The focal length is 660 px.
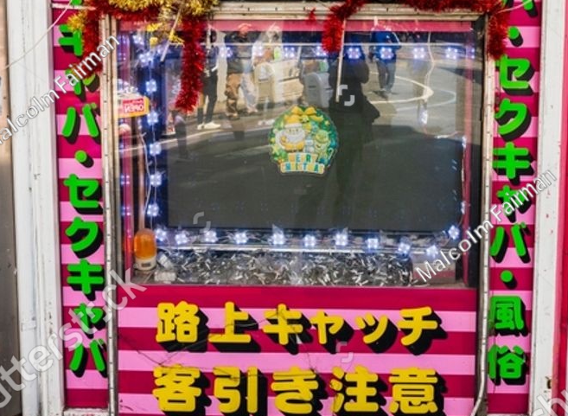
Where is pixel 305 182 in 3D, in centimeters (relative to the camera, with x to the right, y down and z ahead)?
(15, -18, 429)

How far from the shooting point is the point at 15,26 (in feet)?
13.3

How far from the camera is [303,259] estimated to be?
14.3 feet

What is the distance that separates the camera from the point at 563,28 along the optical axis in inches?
146

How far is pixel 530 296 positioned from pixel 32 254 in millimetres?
3109

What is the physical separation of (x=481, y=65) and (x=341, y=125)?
3.13ft

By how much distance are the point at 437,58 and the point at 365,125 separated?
625mm

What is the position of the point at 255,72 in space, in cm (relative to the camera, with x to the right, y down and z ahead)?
(-17, -86, 413)

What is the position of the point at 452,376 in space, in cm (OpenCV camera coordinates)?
(108, 106, 425)

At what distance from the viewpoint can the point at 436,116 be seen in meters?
4.07

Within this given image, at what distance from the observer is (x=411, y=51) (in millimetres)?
3967

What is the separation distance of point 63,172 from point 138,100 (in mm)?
642

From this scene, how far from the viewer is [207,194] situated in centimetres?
438

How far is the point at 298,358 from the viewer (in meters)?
4.31

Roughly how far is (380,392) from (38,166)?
2.55 meters

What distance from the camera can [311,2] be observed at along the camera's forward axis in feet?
12.7

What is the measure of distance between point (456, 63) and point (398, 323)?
167 cm

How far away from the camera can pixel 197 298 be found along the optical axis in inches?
169
